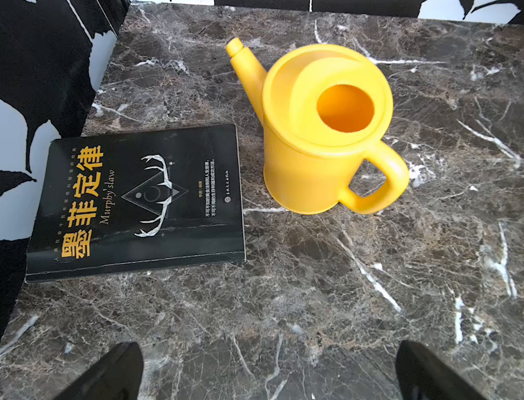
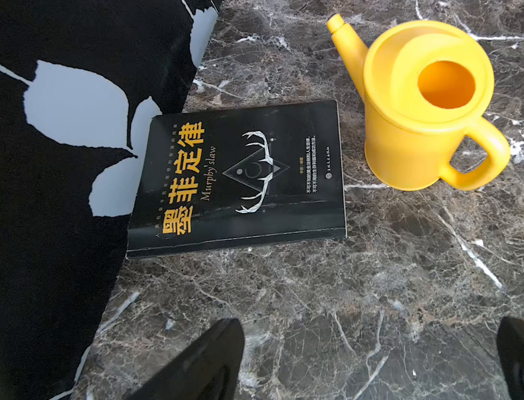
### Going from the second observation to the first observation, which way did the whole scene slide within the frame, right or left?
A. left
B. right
A. left

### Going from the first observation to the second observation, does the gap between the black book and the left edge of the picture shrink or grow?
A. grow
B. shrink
A. grow

